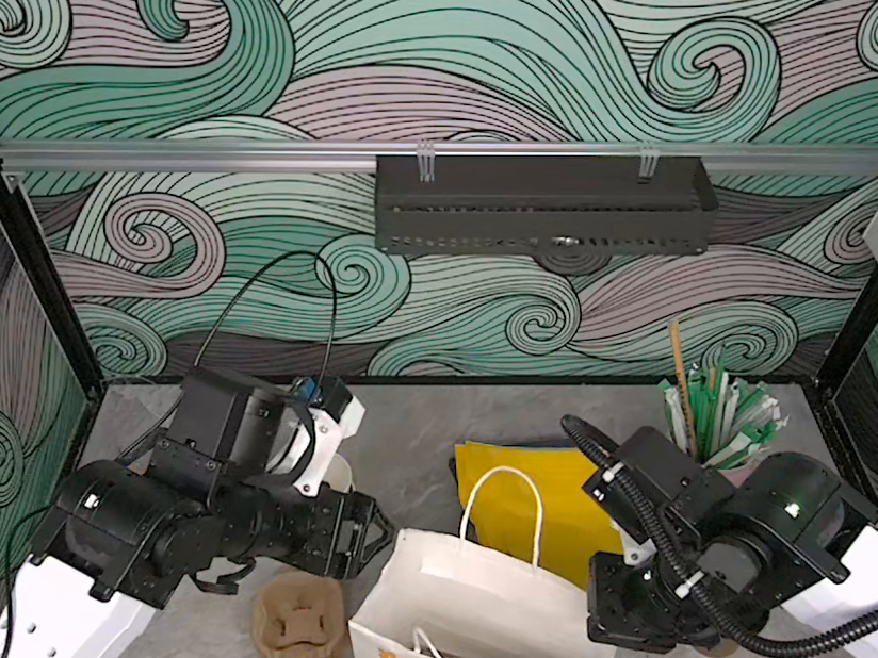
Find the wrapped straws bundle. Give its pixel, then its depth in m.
(697, 400), 0.954 m
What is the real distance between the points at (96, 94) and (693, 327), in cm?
89.1
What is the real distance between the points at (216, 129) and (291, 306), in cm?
29.5
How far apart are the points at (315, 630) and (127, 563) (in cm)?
53.0
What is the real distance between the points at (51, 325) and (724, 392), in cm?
95.4
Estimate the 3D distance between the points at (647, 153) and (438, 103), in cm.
26.3
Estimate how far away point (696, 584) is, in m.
0.471
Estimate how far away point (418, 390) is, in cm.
124.5
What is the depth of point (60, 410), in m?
1.182
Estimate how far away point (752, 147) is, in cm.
97.4
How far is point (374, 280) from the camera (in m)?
1.142
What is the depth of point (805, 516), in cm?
44.4
